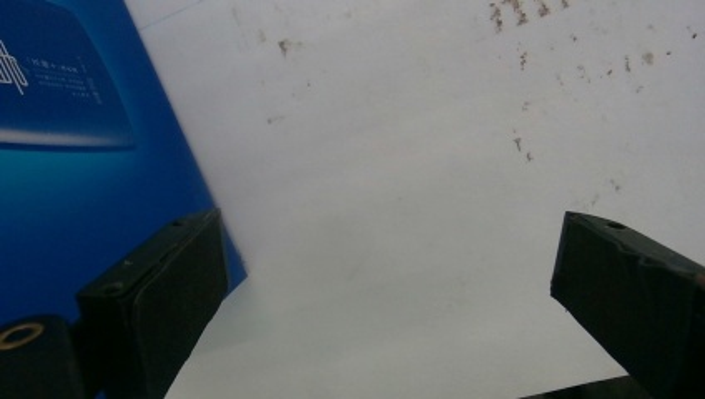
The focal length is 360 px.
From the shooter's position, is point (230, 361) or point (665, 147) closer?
point (665, 147)

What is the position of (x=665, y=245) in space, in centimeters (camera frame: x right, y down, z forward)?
(18.2, 2.6, 20.8)

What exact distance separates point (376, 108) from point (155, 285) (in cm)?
16.7

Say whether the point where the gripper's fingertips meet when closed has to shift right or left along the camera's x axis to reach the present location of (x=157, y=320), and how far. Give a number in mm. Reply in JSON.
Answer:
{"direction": "left", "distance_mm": 45}

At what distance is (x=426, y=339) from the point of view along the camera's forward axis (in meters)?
0.235

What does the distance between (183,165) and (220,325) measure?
0.372ft

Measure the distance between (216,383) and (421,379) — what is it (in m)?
0.146

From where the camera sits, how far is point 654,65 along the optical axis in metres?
0.189

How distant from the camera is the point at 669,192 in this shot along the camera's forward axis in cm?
20.2

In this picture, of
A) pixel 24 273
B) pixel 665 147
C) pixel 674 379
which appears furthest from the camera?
pixel 665 147

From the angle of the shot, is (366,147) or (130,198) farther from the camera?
(366,147)

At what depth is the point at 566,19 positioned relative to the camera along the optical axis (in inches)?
7.44

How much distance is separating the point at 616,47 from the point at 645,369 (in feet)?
0.611

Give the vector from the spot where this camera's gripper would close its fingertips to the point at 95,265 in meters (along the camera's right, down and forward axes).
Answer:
(-0.107, 0.017, 0.022)

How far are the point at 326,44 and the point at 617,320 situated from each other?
186 mm

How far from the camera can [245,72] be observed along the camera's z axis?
0.695 ft

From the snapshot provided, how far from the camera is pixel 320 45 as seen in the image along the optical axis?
0.671ft

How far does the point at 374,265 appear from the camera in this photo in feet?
0.749

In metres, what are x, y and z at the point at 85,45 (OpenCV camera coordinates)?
(-0.124, -0.072, 0.166)

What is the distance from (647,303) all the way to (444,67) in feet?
0.536

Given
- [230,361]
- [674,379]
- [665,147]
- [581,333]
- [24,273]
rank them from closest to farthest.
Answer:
[674,379] < [24,273] < [665,147] < [581,333] < [230,361]

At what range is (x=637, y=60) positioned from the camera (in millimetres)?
190

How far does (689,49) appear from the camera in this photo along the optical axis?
0.611 feet

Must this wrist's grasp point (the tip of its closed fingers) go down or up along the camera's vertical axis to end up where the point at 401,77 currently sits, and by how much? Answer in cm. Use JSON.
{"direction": "up", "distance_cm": 7.7}

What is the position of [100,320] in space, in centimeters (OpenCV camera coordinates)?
(-4.1, 1.9, 5.8)

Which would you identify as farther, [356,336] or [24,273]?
[356,336]

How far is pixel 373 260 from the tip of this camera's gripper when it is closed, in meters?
0.118
